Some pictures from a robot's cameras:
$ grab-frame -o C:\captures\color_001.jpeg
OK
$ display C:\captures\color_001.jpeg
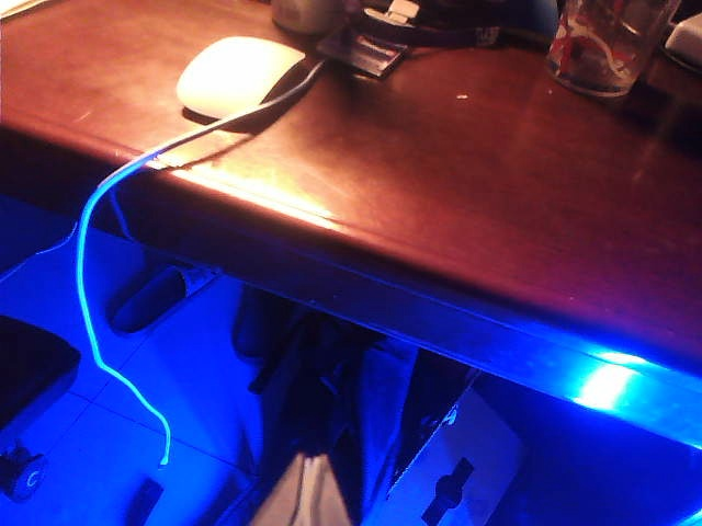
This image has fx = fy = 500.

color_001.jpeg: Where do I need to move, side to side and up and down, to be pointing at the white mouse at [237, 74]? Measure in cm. Left: 7.5 centimeters and up: 2.8 centimeters
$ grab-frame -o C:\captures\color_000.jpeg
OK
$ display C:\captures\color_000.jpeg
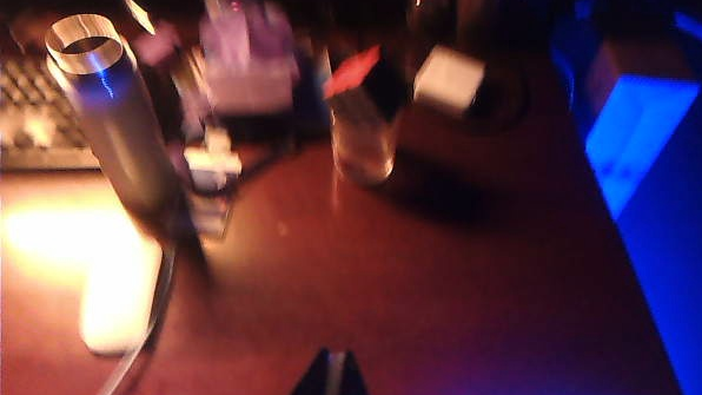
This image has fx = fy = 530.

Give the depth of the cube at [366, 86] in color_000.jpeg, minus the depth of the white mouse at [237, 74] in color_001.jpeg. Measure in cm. 20.1 centimeters
